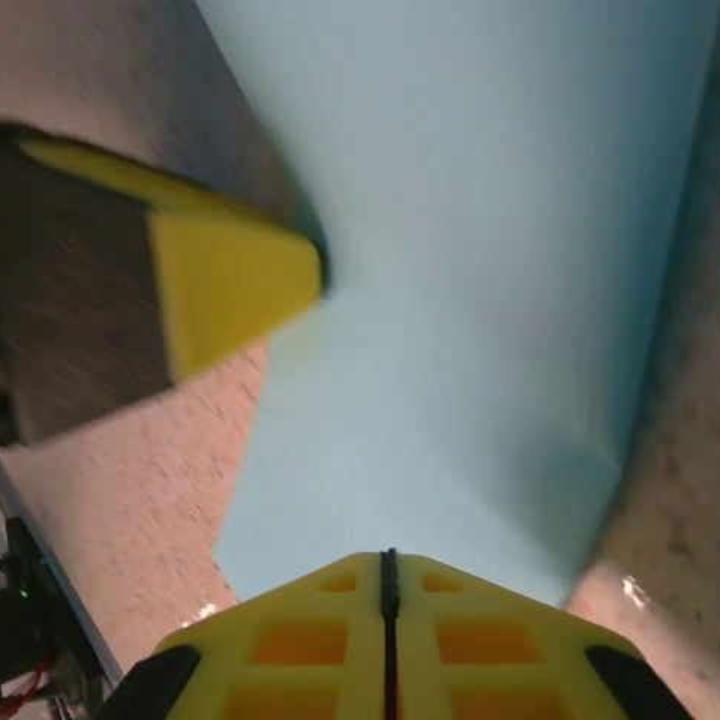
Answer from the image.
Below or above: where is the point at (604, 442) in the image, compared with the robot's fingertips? Above.
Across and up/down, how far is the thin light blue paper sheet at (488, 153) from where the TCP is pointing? Right by 0.7 in, then up by 2.4 in.
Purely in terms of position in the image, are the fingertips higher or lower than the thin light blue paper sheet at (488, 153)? Lower.
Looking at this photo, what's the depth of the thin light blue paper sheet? 3.9 in.
